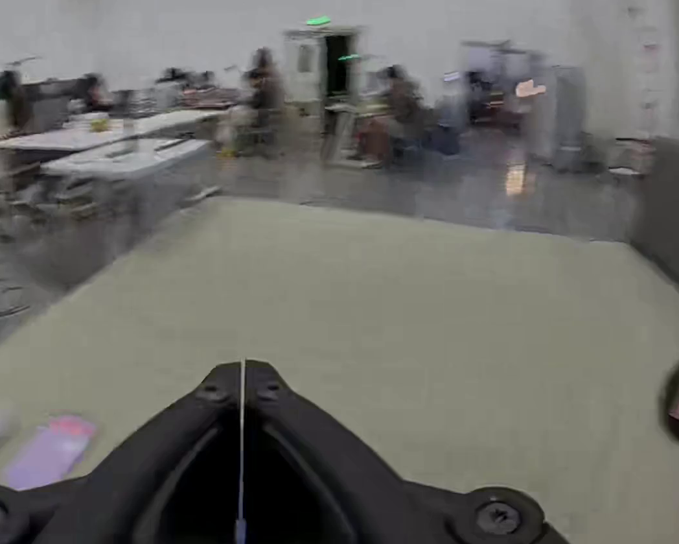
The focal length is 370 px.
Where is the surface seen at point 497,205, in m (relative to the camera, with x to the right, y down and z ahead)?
(1.649, -0.608, 3.621)

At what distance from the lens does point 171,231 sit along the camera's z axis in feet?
3.827

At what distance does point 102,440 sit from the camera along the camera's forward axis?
45.9cm

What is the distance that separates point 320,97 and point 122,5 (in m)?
5.012

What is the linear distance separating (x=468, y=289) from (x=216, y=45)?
7.258 meters

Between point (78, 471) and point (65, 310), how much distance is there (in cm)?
45.4

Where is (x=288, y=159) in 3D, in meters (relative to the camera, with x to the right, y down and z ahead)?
(-0.650, -1.497, 4.729)

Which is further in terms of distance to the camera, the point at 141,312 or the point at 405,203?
the point at 405,203

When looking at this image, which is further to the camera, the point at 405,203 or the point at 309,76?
the point at 309,76

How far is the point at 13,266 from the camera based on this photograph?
1623 millimetres

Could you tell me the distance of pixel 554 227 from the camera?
3166 millimetres

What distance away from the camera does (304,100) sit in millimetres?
6537

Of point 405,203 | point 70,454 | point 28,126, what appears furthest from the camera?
point 405,203

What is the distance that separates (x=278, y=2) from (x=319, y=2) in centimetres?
78.4

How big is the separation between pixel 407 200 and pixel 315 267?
102.04 inches

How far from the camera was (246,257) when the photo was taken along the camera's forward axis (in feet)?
3.485

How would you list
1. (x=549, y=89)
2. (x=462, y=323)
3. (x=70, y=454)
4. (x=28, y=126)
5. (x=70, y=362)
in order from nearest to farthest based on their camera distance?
(x=70, y=454)
(x=70, y=362)
(x=462, y=323)
(x=28, y=126)
(x=549, y=89)

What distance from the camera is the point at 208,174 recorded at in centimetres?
378.6

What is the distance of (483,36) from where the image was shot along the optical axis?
5696mm

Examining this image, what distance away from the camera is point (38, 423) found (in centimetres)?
43.7

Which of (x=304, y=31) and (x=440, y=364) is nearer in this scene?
(x=440, y=364)

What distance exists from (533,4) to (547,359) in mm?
7518

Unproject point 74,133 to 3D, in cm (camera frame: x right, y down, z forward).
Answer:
(-143.4, -73.3, 155.0)
